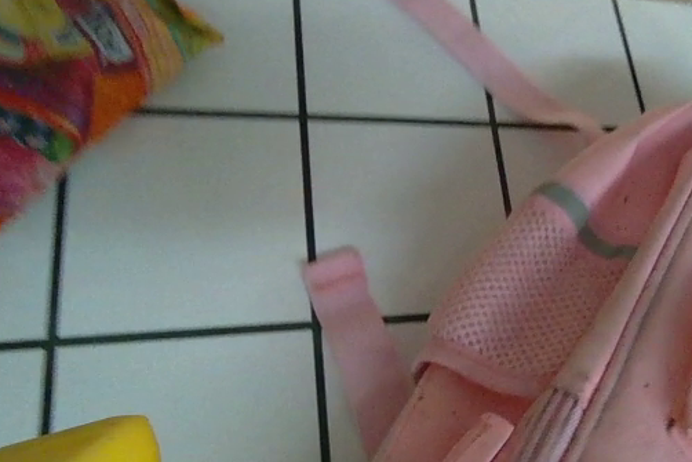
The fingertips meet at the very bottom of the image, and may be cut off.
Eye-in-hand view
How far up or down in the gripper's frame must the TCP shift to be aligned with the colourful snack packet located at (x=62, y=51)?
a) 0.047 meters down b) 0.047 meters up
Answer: b)
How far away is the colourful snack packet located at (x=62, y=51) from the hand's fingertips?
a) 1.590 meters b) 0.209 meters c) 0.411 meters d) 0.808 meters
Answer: b)
